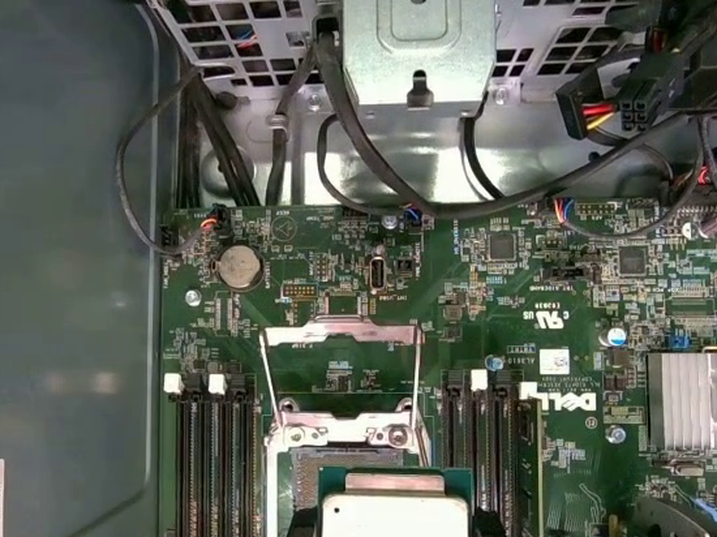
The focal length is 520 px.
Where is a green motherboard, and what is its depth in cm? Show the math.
Location: (539, 322)
Edge pixels: (160, 402), (649, 402)
Size in the image = 649 - 160 = 489 px
Actual size ≈ 22.5 cm
Distance = focal length * actual size / size in the image = 520 * 22.5 / 489 = 23.9 cm
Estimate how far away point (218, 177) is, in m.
0.268
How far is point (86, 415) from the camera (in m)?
0.191
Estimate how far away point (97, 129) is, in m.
0.199
